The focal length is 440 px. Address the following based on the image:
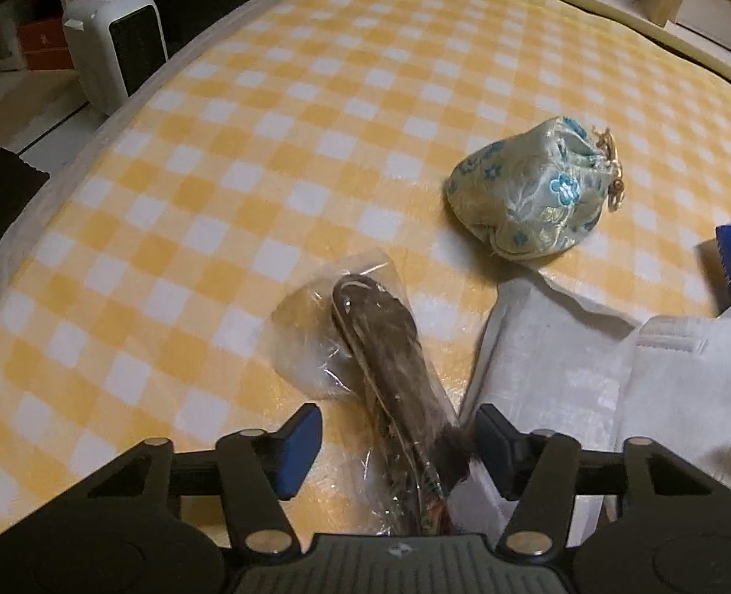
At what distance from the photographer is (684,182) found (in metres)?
0.266

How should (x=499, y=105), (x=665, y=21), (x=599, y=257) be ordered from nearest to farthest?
(x=599, y=257)
(x=499, y=105)
(x=665, y=21)

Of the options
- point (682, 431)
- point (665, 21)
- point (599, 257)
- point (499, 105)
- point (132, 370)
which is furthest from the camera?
point (665, 21)

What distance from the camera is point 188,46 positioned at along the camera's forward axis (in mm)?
318

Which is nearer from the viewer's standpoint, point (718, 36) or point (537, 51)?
point (537, 51)

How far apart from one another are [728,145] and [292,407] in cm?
44.3

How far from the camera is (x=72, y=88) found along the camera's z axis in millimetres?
689

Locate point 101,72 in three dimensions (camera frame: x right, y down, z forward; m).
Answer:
(-0.392, -0.328, 0.500)

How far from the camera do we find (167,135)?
0.777 feet

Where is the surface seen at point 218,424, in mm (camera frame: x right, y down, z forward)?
(-61, 52, 169)

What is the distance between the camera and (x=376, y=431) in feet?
0.544

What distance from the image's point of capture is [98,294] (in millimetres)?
188

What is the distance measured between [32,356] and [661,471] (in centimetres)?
24.6

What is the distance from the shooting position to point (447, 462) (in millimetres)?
139

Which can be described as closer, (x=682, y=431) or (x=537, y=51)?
(x=682, y=431)

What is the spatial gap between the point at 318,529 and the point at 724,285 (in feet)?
0.948

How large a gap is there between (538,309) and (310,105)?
0.183m

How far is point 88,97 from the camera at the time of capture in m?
0.606

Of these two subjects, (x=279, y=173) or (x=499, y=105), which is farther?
(x=499, y=105)

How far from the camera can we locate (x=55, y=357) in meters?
0.171

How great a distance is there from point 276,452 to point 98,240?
0.166m

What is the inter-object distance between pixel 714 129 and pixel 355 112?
354 millimetres

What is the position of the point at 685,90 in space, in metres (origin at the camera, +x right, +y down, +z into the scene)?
(0.330, -0.223, 0.335)
